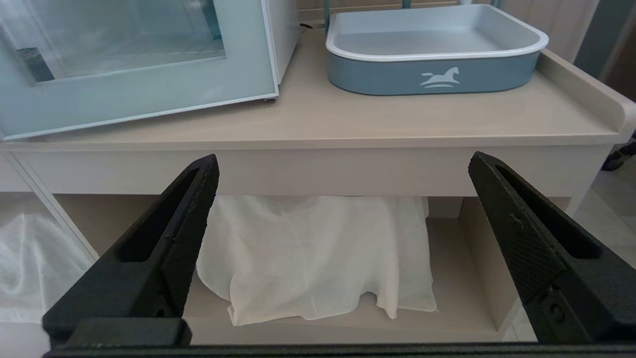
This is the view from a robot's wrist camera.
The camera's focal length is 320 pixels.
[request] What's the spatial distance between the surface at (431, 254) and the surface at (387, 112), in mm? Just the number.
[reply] 526
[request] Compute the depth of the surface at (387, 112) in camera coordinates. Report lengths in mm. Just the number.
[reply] 462
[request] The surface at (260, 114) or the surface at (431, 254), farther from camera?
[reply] surface at (431, 254)
